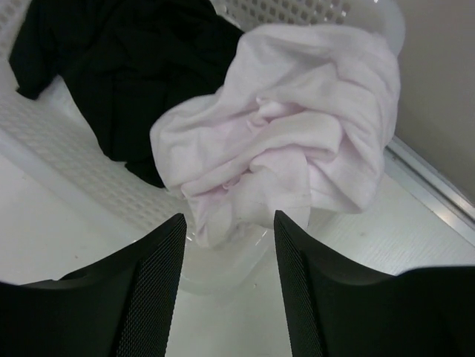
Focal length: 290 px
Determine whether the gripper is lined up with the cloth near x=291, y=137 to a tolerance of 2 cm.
no
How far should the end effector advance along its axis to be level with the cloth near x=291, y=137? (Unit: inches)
2.2 in
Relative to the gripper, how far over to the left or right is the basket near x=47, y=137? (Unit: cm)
left: 16.6 cm
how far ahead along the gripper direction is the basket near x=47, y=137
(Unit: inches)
4.6 in
